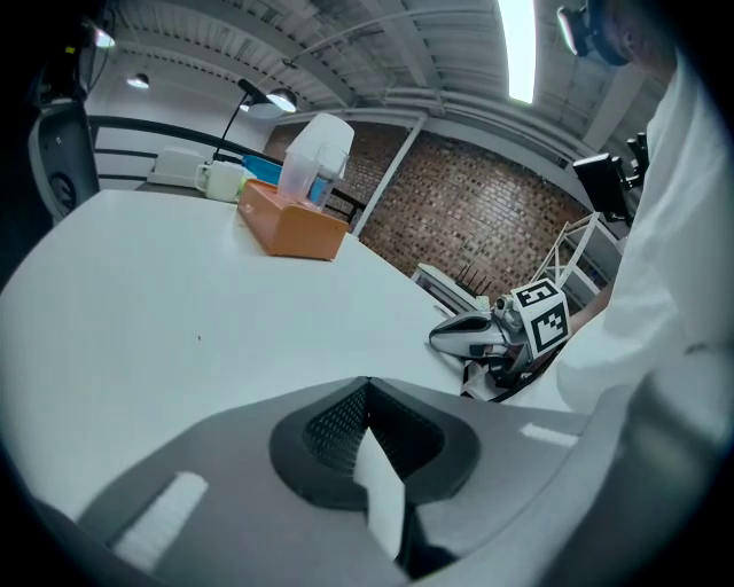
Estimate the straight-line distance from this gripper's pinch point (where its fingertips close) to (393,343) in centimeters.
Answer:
11.4

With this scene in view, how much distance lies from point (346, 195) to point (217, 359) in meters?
2.428

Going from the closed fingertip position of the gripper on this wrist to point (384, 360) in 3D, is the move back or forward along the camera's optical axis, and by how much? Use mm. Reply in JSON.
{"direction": "forward", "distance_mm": 73}

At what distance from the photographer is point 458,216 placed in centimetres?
183.6

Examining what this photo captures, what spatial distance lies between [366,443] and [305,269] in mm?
240

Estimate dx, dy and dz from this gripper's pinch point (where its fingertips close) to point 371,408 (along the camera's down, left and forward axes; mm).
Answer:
(19, 5, -14)

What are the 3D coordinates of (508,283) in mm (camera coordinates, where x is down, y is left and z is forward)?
(-95, -1558, 1601)

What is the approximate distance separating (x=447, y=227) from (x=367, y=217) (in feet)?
3.667

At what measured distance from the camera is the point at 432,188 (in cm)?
195.7

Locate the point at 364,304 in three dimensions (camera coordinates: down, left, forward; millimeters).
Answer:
(19, 4, 271)

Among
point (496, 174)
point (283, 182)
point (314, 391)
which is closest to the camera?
point (314, 391)

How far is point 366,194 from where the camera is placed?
2.478 m

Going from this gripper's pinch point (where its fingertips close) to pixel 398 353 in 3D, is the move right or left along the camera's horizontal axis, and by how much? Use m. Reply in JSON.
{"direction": "right", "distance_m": 0.031}

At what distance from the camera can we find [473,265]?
1.803 meters

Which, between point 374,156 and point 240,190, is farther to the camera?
point 374,156

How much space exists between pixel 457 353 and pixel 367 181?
9.463 ft

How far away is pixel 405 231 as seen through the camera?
2212mm

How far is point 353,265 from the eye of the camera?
40.5 cm

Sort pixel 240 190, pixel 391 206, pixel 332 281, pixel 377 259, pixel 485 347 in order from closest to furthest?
pixel 485 347 < pixel 332 281 < pixel 240 190 < pixel 377 259 < pixel 391 206

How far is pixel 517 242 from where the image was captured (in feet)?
4.951

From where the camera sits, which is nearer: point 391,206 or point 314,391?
point 314,391

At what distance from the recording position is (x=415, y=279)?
1401 mm

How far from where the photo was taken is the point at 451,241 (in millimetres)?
1915

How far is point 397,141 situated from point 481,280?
7.709 ft

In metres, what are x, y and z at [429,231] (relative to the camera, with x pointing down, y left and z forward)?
(-0.772, -0.784, 2.043)

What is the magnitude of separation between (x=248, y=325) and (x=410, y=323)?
24.5 cm

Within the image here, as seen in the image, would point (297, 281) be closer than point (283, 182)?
Yes
